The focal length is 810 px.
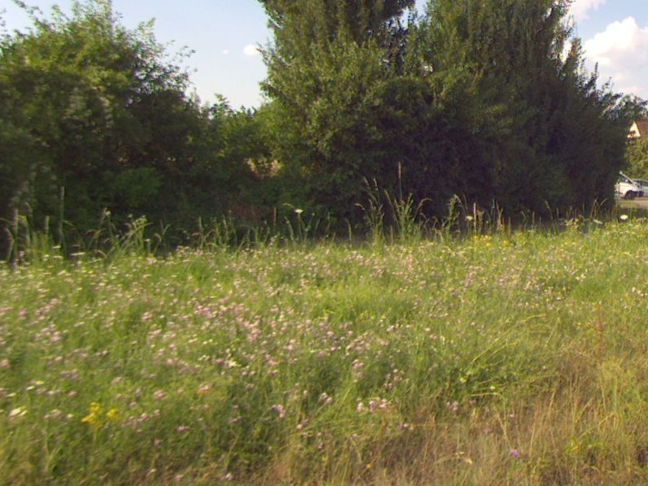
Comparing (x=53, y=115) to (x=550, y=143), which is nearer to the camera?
(x=53, y=115)

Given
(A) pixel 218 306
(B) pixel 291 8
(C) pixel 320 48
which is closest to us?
(A) pixel 218 306

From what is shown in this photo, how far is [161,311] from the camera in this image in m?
5.69

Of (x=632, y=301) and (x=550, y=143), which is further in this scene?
(x=550, y=143)

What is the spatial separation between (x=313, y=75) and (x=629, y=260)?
9.82 metres

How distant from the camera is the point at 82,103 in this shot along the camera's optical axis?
44.3 feet

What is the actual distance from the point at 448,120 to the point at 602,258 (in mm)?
8925

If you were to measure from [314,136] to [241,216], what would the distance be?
2513 mm

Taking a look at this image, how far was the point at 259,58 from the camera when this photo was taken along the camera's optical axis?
19128 millimetres

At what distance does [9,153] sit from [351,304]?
7304 mm

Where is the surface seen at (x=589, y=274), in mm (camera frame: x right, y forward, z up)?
(2502, 7377, -302)

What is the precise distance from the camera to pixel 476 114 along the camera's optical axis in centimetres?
1746

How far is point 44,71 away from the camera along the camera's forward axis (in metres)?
13.4

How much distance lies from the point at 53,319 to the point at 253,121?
10.8 meters

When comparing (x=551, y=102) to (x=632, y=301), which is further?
(x=551, y=102)

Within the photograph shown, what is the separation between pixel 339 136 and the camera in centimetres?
1613

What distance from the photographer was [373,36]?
1846 cm

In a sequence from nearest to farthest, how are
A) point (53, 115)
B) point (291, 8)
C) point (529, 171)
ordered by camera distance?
point (53, 115), point (291, 8), point (529, 171)

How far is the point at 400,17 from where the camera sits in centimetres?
1977

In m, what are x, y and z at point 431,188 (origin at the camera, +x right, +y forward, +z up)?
(2.45, 18.32, 1.19)

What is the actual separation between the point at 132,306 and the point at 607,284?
4186 millimetres

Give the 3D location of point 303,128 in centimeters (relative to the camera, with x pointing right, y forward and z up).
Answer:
(-36, 1642, 220)

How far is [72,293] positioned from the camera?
592 centimetres
